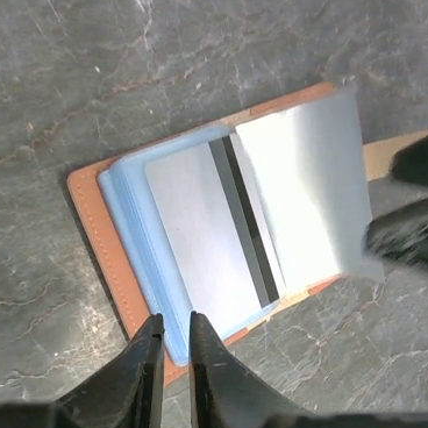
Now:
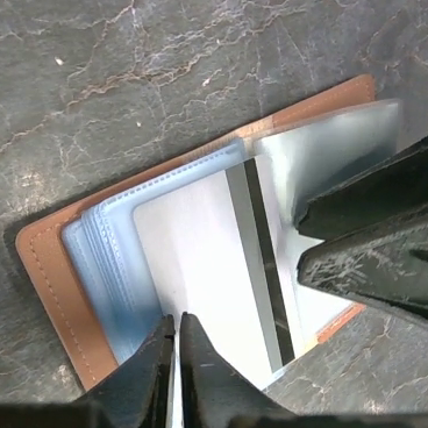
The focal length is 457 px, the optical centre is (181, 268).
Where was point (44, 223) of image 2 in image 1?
[86, 170]
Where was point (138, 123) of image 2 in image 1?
[151, 111]
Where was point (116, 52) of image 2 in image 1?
[135, 65]
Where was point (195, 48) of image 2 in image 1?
[190, 63]
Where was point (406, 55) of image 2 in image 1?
[360, 72]
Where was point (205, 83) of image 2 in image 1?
[198, 86]
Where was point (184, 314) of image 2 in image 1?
moved
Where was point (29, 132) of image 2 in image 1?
[78, 112]
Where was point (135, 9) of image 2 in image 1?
[146, 38]
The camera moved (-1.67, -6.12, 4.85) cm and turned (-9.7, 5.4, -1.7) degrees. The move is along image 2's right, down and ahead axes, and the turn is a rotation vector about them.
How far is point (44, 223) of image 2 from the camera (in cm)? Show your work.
Match in image 1: (86, 170)
Lens distortion: small
With the camera's turn undone = (86, 170) rotated by (9.7, -5.4, 1.7) degrees = (38, 78)
Shift in y = 78 - 223 = -145 px
Pixels from centre = 78 - 268 = -190 px
Depth = (focal length × move down - pixels from centre × move ahead) / shift = (457 × (-6.12) - (-190) × 4.85) / (-145) = (-2796.84 - (-921.5)) / (-145) = -1875.34 / (-145) = 12.9 cm
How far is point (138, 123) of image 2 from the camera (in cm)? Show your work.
Match in image 1: (151, 111)
Lens distortion: small
With the camera's turn undone = (151, 111) rotated by (9.7, -5.4, 1.7) degrees = (109, 14)
Shift in y = 14 - 123 = -109 px
Pixels from centre = 14 - 268 = -254 px
Depth = (focal length × move down - pixels from centre × move ahead) / shift = (457 × (-6.12) - (-254) × 4.85) / (-109) = (-2796.84 - (-1231.9)) / (-109) = -1564.94 / (-109) = 14.4 cm
